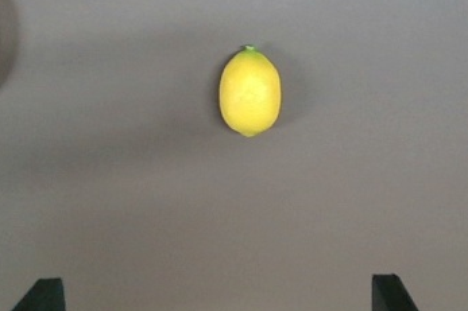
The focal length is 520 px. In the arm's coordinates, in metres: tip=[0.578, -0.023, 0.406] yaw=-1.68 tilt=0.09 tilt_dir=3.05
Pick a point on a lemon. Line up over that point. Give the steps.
Lemon: pixel (248, 94)
Where the gripper would land: (238, 79)
Gap right in the image ≈ 0.009 m
Gap up in the image ≈ -0.013 m
Image right, in the arm's axes = (cos(yaw), sin(yaw)) = (cos(-1.68), sin(-1.68)) = (-0.109, -0.994)
Image up, in the arm's axes = (-sin(yaw), cos(yaw)) = (0.994, -0.109)
Move = gap right × image right + gap up × image up = 0.009 × (-0.109, -0.994) + (-0.013) × (0.994, -0.109) = (-0.014, -0.008) m
Target = tip + move = (0.578, -0.023) + (-0.014, -0.008) = (0.564, -0.031) m
Length of the move = √((-0.014)² + (-0.008)²) = 0.016 m
Lined up to begin with (within 0.02 m)? 0.016 < 0.02, so yes
